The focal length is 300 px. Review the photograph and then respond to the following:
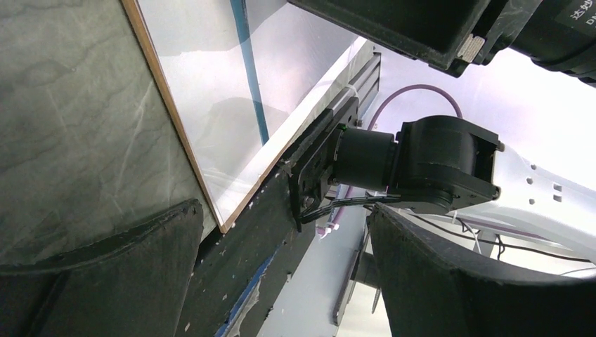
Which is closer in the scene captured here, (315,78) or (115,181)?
(115,181)

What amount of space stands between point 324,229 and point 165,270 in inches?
10.77

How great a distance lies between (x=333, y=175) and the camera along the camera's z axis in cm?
32.3

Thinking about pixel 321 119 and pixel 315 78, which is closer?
pixel 315 78

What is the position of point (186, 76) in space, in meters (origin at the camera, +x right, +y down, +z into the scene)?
(-0.047, -0.040, 0.128)

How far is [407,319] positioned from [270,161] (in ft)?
0.455

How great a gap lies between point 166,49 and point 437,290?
12.2 centimetres

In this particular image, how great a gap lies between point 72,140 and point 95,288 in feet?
0.156

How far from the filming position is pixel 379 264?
128 mm

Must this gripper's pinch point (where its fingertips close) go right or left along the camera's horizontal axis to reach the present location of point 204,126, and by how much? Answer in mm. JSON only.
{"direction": "left", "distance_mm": 38}

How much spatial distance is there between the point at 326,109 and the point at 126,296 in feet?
0.896

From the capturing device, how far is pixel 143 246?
0.092m

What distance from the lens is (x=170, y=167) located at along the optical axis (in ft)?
0.430

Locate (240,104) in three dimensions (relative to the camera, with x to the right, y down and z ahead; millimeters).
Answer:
(-32, -37, 168)

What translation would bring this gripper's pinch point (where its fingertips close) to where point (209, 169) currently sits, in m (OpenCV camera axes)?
(-0.038, -0.018, 0.004)

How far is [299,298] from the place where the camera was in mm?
338

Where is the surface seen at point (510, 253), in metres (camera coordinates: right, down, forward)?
(0.446, 0.173, 0.627)

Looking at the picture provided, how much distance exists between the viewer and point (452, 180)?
0.839 ft

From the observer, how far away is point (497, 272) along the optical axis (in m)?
0.064

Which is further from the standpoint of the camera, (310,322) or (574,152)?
(574,152)

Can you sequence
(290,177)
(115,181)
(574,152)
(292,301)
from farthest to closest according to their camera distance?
(574,152) → (292,301) → (290,177) → (115,181)

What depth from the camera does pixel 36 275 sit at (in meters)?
0.055

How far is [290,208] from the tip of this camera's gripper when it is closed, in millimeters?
117

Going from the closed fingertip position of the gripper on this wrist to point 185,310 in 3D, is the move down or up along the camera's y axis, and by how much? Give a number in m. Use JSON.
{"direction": "down", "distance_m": 0.056}

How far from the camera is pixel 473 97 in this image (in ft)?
1.691

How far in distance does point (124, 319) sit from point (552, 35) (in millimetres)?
185

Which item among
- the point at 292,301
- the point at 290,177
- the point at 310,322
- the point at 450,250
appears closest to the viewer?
the point at 450,250
